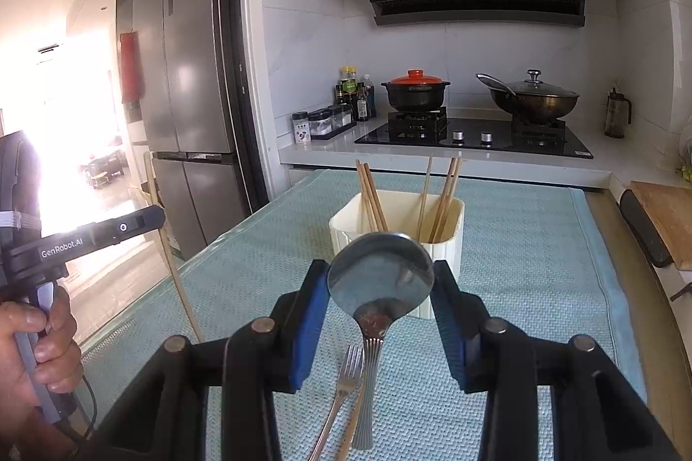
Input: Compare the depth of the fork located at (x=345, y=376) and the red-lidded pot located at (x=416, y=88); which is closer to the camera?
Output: The fork.
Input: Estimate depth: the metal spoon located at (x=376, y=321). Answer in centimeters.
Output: Approx. 10.8 centimeters.
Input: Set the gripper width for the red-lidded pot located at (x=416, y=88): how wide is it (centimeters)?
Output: Approx. 20.3 centimeters.
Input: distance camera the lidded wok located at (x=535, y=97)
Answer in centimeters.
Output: Approx. 79.8 centimeters.
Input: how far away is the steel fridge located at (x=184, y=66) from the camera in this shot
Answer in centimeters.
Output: Approx. 99.1 centimeters.
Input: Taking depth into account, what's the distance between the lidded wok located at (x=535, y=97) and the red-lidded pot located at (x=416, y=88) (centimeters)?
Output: Approx. 39.6 centimeters.
